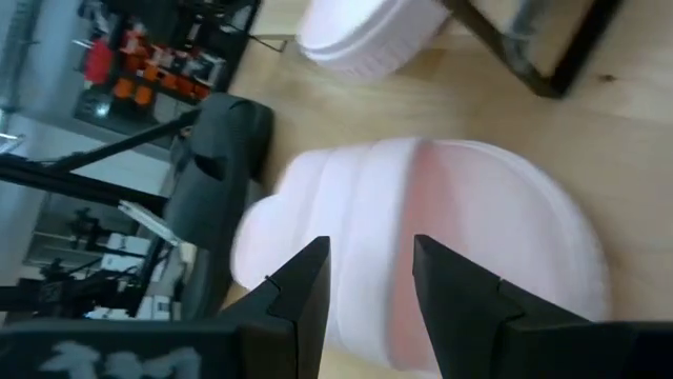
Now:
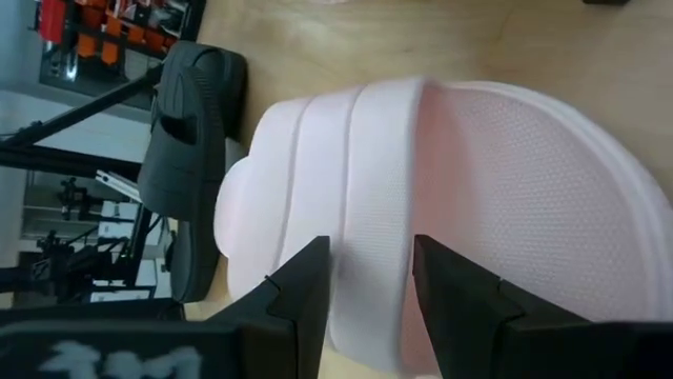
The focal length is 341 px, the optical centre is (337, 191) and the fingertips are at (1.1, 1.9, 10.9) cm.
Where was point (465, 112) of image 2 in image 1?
[451, 161]
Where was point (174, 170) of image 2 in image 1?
[201, 201]
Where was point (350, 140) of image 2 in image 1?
[358, 180]
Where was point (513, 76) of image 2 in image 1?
[488, 140]
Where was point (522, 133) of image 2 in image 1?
[492, 178]
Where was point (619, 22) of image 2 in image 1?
[561, 111]
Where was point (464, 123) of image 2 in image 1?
[449, 169]
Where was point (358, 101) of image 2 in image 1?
[370, 152]
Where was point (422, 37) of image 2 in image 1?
[422, 107]
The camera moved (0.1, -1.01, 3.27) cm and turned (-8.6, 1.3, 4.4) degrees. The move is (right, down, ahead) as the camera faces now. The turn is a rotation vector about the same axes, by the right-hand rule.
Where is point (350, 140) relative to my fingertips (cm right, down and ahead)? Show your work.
Same point in image 1: (358, 180)
Lens distortion: small
With the camera's turn undone = (358, 180) rotated by (8.6, -1.3, -4.4) degrees = (348, 127)
Parallax in y = 127 - 140 = -13 px
Pixels from centre = 127 - 191 = -64 px
Depth = (focal length × move down - pixels from centre × move ahead) / parallax = (341 × (-1.01) - (-64) × 3.27) / (-13) = (-344.41 - (-209.28)) / (-13) = -135.13 / (-13) = 10.4 cm
Right of the camera = (x - centre x) × depth / focal length = (350 - 337) × 10.4 / 341 = 0.4 cm
Down from the camera = (y - centre y) × depth / focal length = (140 - 191) × 10.4 / 341 = -1.6 cm
Offset = (right, down, depth) - fingertips = (0.4, -1.6, 10.4) - (1.1, 1.9, 10.9) = (-0.7, -3.5, -0.5) cm
Is that point where the fingertips would close? no
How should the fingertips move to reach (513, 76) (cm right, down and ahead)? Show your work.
Same point in image 1: (488, 140)
Lens distortion: small
With the camera's turn undone = (488, 140) rotated by (8.6, -1.3, -4.4) degrees = (478, 75)
Parallax in x = 478 - 513 = -35 px
Pixels from centre = 478 - 337 = 141 px
Depth = (focal length × move right - pixels from centre × move ahead) / parallax = (341 × 0.1 - 141 × 3.27) / (-35) = (34.1 - 461.07) / (-35) = -426.97 / (-35) = 12.2 cm
Right of the camera = (x - centre x) × depth / focal length = (513 - 337) × 12.2 / 341 = 6.3 cm
Down from the camera = (y - centre y) × depth / focal length = (76 - 191) × 12.2 / 341 = -4.1 cm
Offset = (right, down, depth) - fingertips = (6.3, -4.1, 12.2) - (1.1, 1.9, 10.9) = (5.2, -6.0, 1.3) cm
Is that point where the fingertips would close? no
